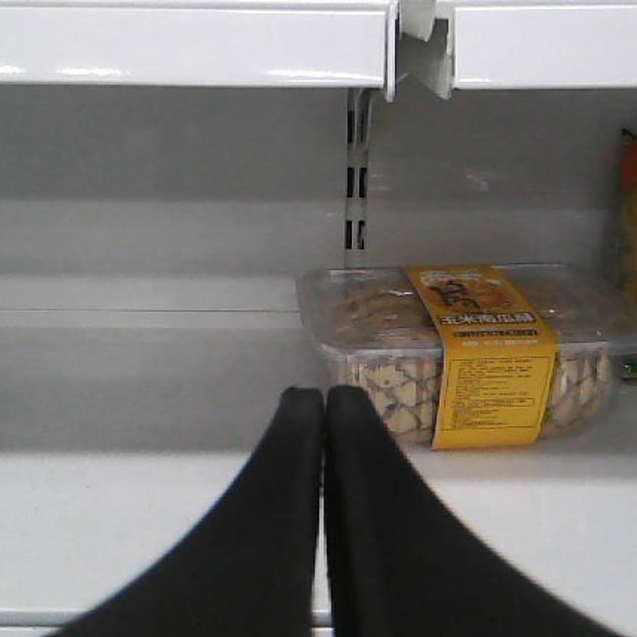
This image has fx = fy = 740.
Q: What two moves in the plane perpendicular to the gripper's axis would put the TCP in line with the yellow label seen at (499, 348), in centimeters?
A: 11.5 to the right and 15.0 down
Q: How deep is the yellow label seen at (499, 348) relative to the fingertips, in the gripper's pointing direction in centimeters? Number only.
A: 31.2
